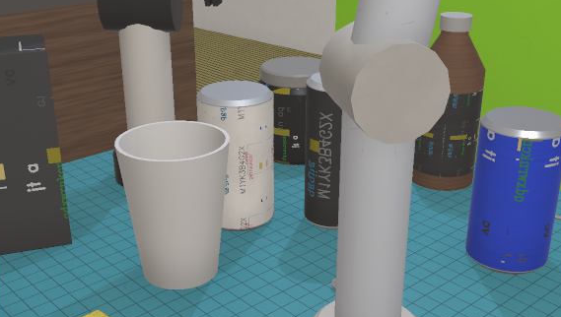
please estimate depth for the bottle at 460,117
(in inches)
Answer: 27.5 inches
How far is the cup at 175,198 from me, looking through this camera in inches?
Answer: 20.5 inches
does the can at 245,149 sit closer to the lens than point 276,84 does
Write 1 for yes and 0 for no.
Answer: 1
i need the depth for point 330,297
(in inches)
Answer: 21.7 inches
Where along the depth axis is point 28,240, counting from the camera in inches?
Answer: 24.1 inches
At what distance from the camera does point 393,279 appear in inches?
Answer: 16.9 inches
